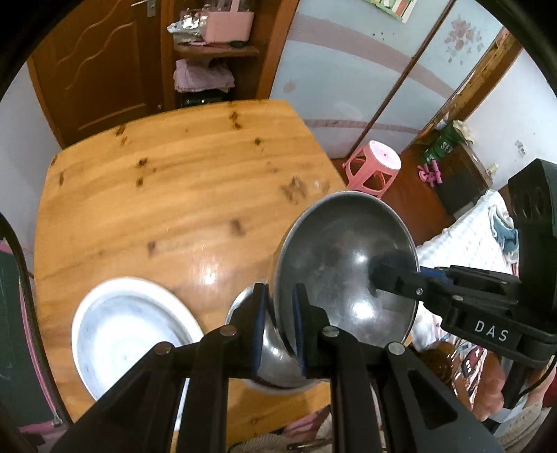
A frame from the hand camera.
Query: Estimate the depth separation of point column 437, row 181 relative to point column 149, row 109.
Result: 537 mm.
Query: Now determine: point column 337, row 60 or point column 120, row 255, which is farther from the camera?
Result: Point column 337, row 60.
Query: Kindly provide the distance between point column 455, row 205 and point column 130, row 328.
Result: 2425 mm.
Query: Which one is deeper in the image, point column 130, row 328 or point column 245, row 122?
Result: Point column 245, row 122.
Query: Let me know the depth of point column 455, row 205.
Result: 1566 mm.
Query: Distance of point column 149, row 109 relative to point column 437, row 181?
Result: 2493 mm.
